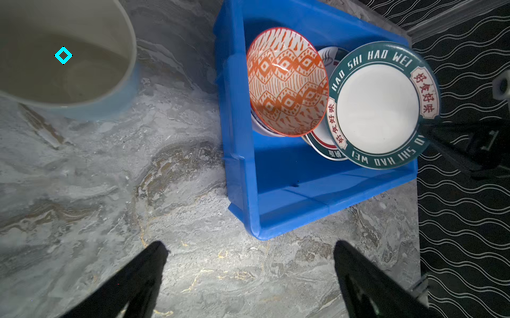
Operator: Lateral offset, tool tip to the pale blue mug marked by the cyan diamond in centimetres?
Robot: Left: 18.5cm.
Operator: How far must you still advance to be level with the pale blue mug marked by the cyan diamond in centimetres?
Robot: 14.0cm.
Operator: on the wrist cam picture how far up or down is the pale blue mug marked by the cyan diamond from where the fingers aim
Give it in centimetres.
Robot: Up: 8.6cm.
